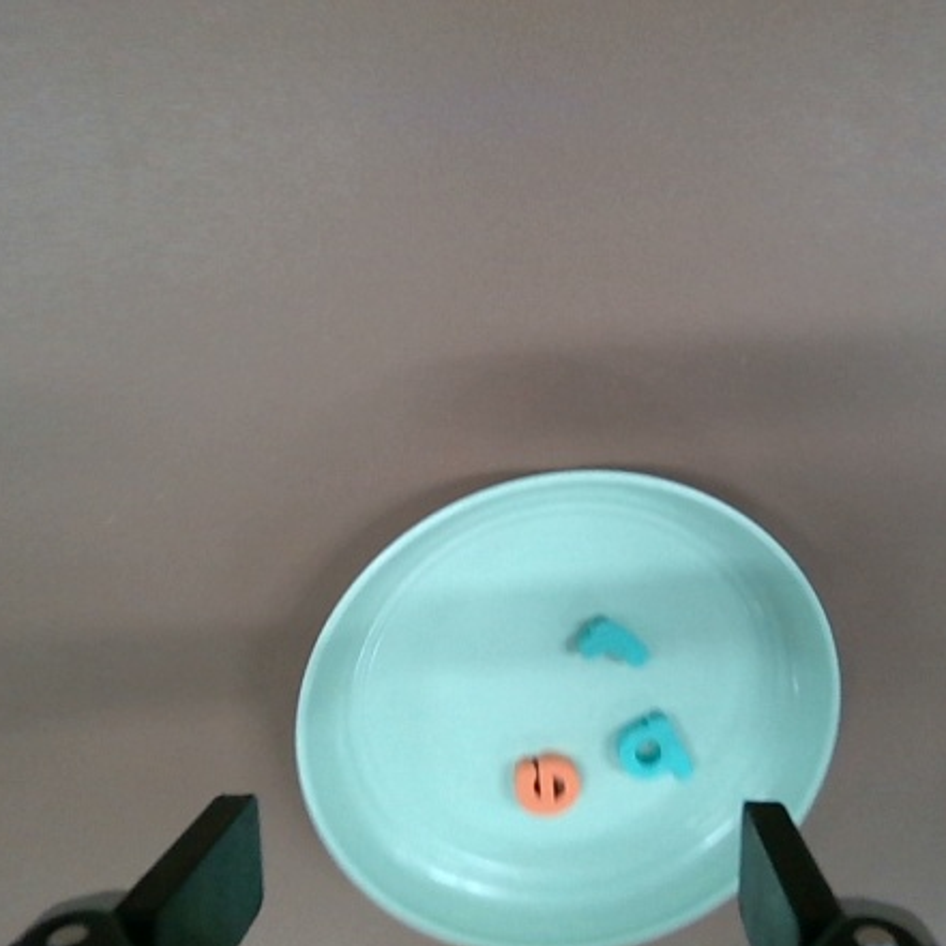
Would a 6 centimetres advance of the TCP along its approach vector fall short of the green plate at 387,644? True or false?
True.
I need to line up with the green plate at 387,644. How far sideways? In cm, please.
5.1 centimetres left.
